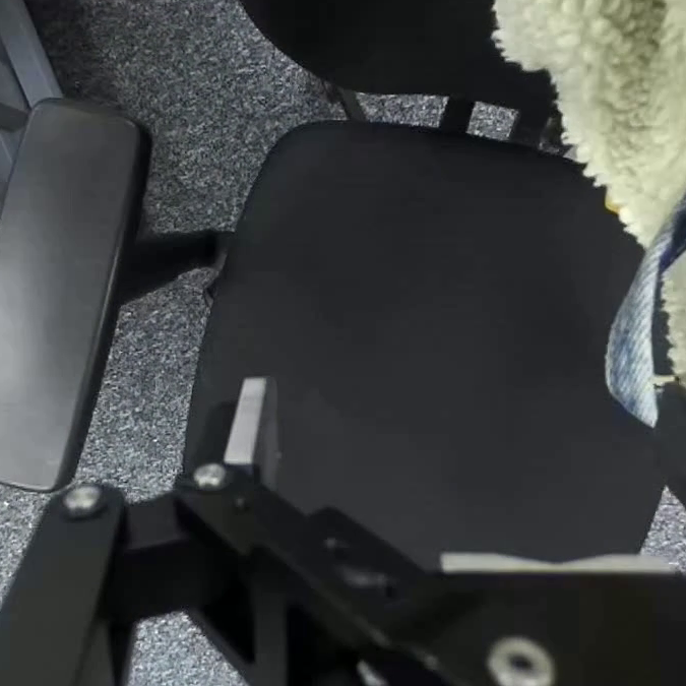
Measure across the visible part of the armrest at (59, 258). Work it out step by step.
True size ~ 23.6 cm
Endpoints: (8, 484), (94, 107)
Size in pixels = sqrt((94 - 8)**2 + (484 - 107)**2) = 387 px
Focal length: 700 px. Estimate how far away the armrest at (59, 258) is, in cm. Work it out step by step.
Distance from the camera = focal length * true size / size in pixels = 700 * 23.6 / 387 = 42.7 cm
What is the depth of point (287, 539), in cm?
9.8
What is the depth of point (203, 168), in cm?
114.0
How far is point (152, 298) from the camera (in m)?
1.17
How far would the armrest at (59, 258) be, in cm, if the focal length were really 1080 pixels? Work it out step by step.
Distance from the camera = focal length * true size / size in pixels = 1080 * 23.6 / 387 = 65.9 cm
